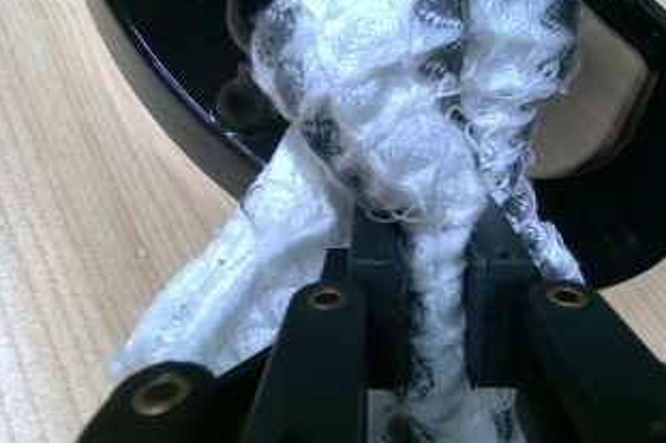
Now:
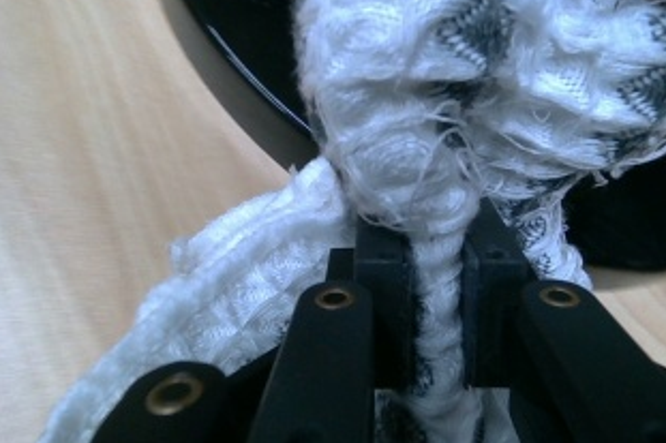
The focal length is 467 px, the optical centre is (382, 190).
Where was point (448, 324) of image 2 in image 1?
moved
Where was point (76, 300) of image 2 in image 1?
out of view
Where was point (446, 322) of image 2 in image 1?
moved
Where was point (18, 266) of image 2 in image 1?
out of view
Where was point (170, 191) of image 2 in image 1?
[14, 192]
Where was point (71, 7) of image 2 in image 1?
out of view
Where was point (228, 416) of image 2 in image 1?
on the gripper
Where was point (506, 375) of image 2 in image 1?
on the gripper
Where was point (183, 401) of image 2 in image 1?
on the gripper
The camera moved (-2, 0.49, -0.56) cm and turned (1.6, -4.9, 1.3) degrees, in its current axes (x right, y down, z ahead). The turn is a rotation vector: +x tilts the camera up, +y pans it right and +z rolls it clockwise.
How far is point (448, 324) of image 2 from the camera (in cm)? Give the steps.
In image 1: it moved, so can't triangulate
Estimated depth: about 8.2 cm
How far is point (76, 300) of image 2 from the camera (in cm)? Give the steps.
In image 1: out of view, so can't triangulate
Estimated depth: about 9.7 cm
